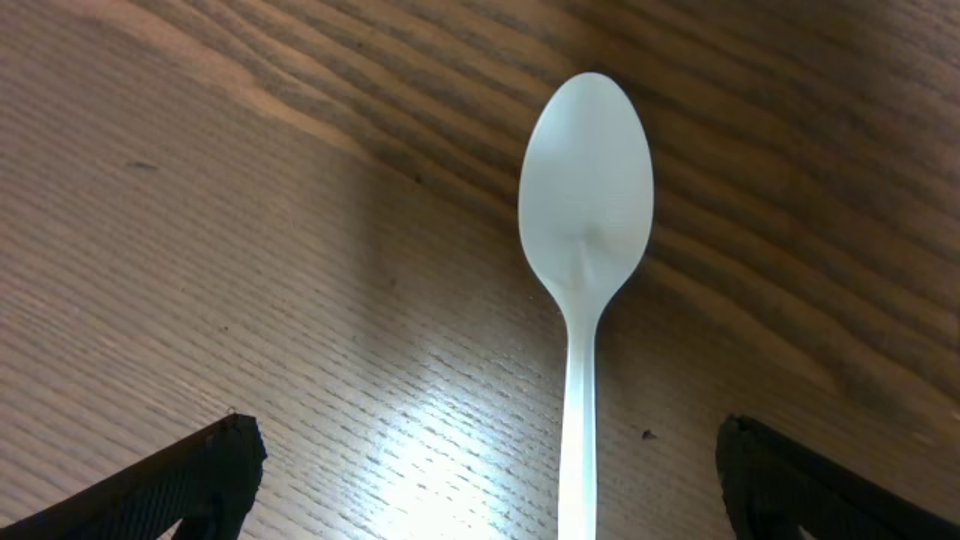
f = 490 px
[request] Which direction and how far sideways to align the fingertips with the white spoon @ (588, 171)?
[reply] right: 1.2 in
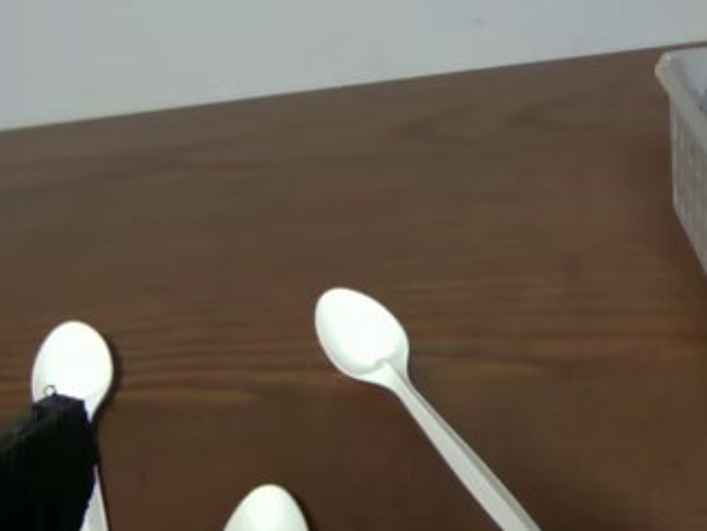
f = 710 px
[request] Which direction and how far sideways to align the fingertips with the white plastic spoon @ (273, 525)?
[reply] left: 2.0 in
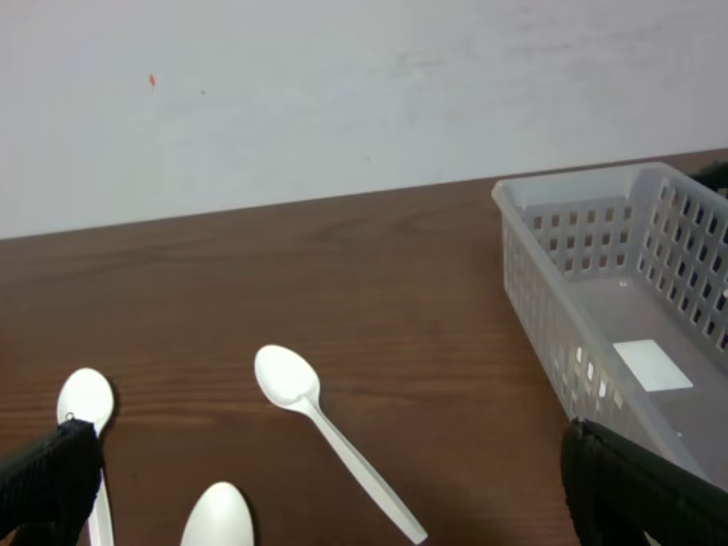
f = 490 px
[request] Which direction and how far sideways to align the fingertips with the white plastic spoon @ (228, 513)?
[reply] left: 2.0 in
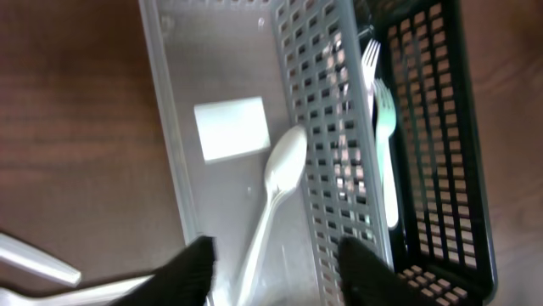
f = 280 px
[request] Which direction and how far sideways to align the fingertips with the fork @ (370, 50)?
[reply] right: 4.0 in
